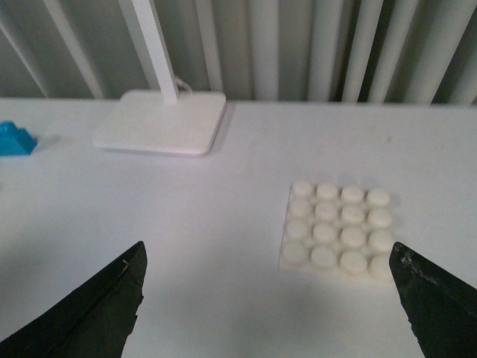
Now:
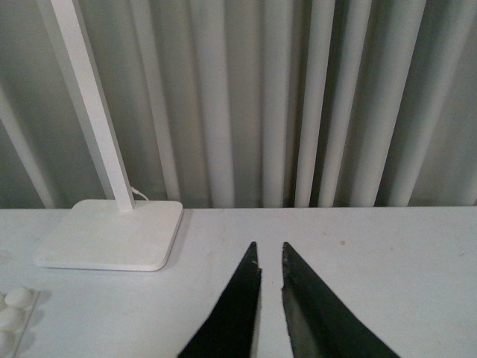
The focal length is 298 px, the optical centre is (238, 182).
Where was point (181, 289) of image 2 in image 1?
[225, 172]
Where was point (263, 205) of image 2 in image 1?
[308, 101]
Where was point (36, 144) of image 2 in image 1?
[80, 31]
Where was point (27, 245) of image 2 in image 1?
[85, 130]
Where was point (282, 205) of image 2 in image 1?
[328, 102]
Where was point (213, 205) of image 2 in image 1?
[256, 97]
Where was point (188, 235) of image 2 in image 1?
[231, 125]
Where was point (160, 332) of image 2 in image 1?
[206, 205]
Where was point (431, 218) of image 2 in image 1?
out of view
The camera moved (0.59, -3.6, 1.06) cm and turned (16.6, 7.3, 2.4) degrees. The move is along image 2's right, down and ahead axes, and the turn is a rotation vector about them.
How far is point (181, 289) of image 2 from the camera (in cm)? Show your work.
Same point in image 1: (225, 172)
Lens distortion: small
Without the rotation = (225, 172) rotated by (-16.6, -7.3, -2.4) degrees = (187, 262)
Disparity in y = 262 − 289 = -27 px
Pixels from centre = 262 − 182 = 80 px
Depth = (focal length × move down − pixels from centre × move ahead) ÷ disparity = (298 × (-3.6) − 80 × 1.06) ÷ (-27) = (-1072.8 − 84.8) ÷ (-27) = -1157.6 ÷ (-27) = 42.9 cm
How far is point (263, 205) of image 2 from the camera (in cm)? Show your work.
Same point in image 1: (308, 101)
Lens distortion: small
Without the rotation = (308, 101) rotated by (-16.6, -7.3, -2.4) degrees = (265, 188)
Disparity in y = 188 − 205 = -17 px
Pixels from centre = 188 − 182 = 6 px
Depth = (focal length × move down − pixels from centre × move ahead) ÷ disparity = (298 × (-3.6) − 6 × 1.06) ÷ (-17) = (-1072.8 − 6.36) ÷ (-17) = -1079.16 ÷ (-17) = 63.5 cm
